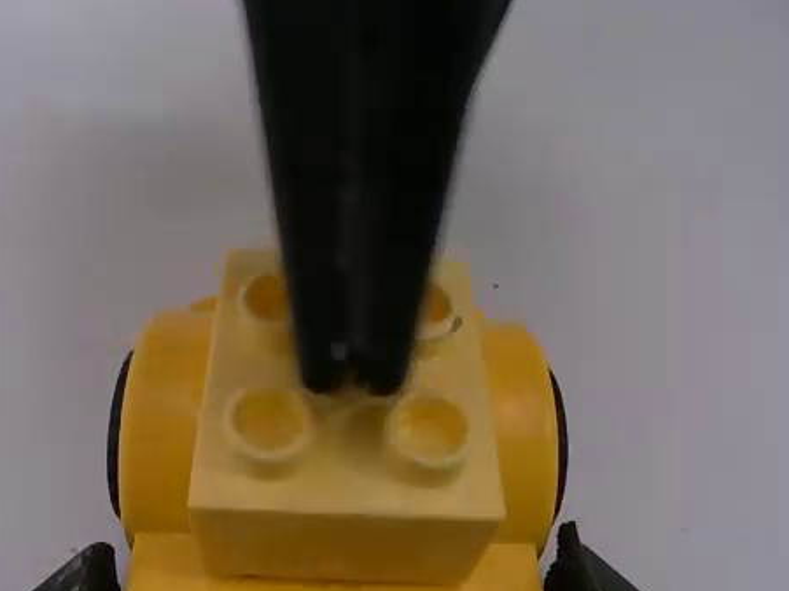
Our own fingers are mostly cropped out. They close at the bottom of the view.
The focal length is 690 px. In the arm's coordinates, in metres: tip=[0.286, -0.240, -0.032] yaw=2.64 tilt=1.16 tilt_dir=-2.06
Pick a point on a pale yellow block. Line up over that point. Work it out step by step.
Pale yellow block: at (347, 525)
Going straight down, the gripper lands at: (321, 586)
Offset right in the picture ≈ 0.003 m
Offset up in the picture ≈ -0.005 m (measured in the arm's xy plane; from this camera angle, the point appears above the landing spot)
Picture right, in the arm's axes = (cos(yaw), sin(yaw)) = (cos(2.64), sin(2.64)) = (-0.877, 0.481)
Picture up, in the arm's axes = (-sin(yaw), cos(yaw)) = (-0.481, -0.877)
Move = offset right × picture right + offset up × picture up = 0.003 × (-0.877, 0.481) + (-0.005) × (-0.481, -0.877) = (0.000, 0.006) m
Goal = tip + move = (0.286, -0.240) + (0.000, 0.006) = (0.286, -0.234) m
Length of the move = √(0.000² + 0.006²) = 0.006 m
Lined up to begin with (within 0.02 m)? 0.006 < 0.02, so yes
